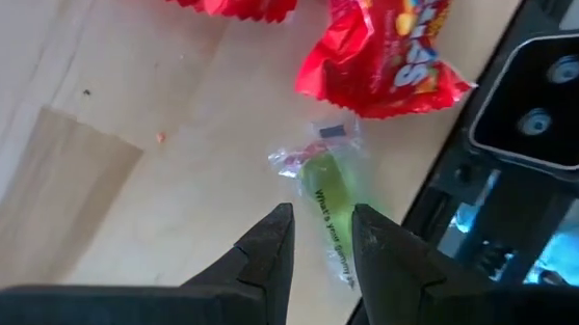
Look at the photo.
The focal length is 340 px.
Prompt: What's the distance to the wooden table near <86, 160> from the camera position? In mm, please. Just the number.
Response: 107

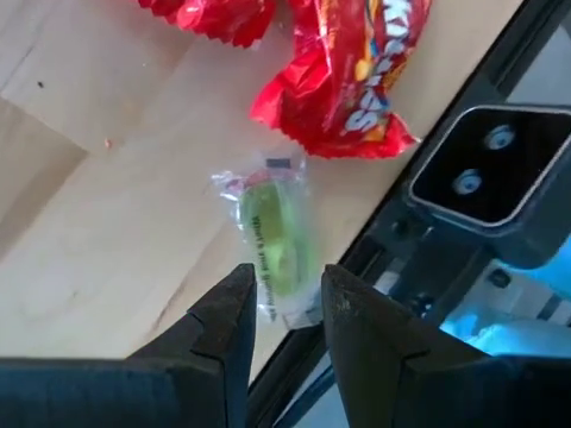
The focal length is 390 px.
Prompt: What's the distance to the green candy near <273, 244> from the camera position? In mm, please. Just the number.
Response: 140

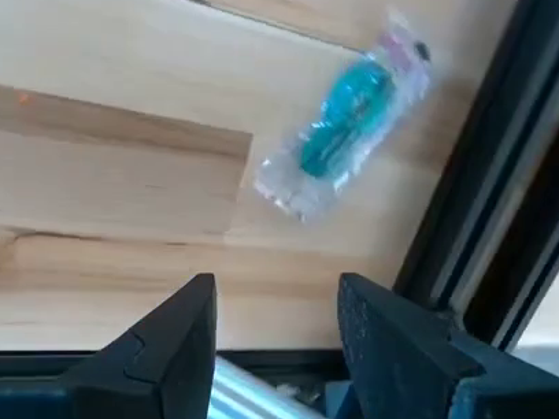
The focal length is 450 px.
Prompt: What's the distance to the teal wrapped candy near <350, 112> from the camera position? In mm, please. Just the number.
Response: 161

